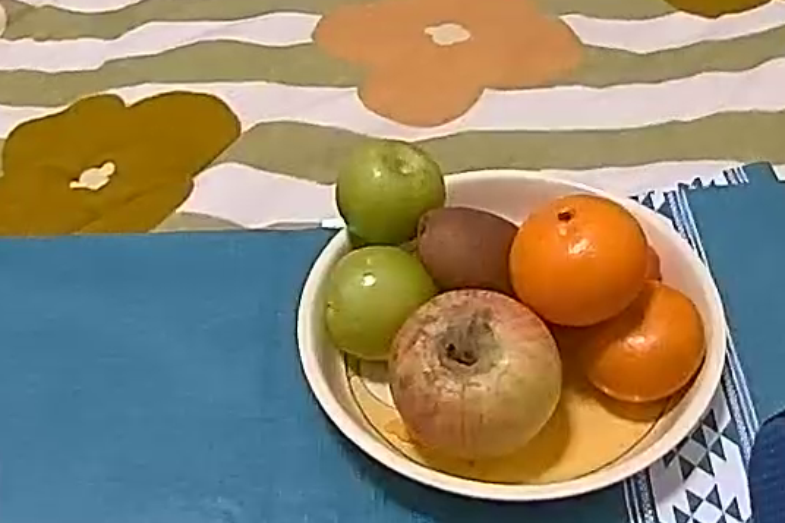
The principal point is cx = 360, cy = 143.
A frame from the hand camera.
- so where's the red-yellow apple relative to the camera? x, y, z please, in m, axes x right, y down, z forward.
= 0.043, 0.084, 0.346
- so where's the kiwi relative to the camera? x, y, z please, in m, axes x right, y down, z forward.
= 0.044, 0.038, 0.400
